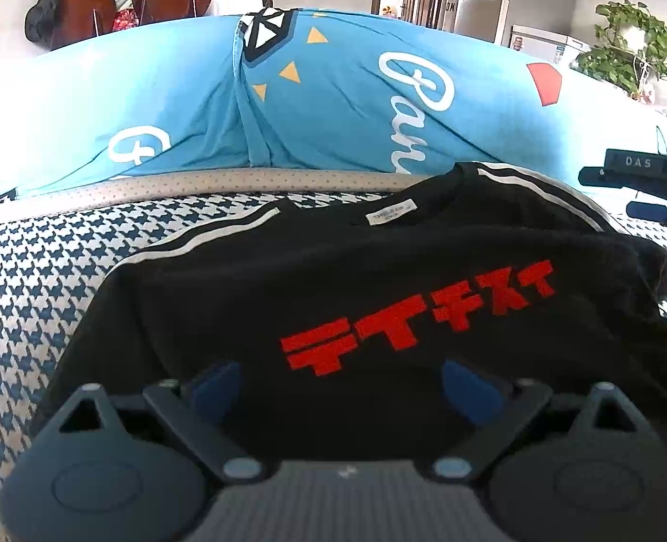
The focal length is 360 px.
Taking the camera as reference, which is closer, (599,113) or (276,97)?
(276,97)

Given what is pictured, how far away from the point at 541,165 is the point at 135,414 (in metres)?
0.454

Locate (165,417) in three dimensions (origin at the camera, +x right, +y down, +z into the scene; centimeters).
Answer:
(-3.9, 3.3, 7.1)

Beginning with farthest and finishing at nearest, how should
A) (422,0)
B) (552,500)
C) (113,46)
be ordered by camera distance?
(422,0)
(113,46)
(552,500)

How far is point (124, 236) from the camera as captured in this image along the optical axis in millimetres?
264

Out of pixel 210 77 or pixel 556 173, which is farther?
pixel 556 173

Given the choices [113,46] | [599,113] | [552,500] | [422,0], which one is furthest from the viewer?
[422,0]

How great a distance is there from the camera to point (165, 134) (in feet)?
1.019

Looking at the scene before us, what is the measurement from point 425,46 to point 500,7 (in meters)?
2.014

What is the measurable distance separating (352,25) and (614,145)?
39.3 cm

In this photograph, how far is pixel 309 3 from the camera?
2.980 meters

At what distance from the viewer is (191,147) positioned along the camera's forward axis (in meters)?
0.321

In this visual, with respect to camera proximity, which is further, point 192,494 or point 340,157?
point 340,157

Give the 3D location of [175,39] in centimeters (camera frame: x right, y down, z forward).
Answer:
(-16.0, -23.3, 27.6)

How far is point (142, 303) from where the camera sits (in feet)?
0.610

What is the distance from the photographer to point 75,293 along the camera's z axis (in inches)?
8.46

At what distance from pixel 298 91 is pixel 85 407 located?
31.9 cm

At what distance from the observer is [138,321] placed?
17.8 centimetres

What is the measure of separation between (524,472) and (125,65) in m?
0.420

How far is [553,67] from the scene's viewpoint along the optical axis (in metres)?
0.333

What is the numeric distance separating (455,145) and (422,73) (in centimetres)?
8.6

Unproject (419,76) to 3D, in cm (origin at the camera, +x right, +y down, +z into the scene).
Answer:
(8.6, -19.9, 31.8)

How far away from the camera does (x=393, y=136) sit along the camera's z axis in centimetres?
34.3
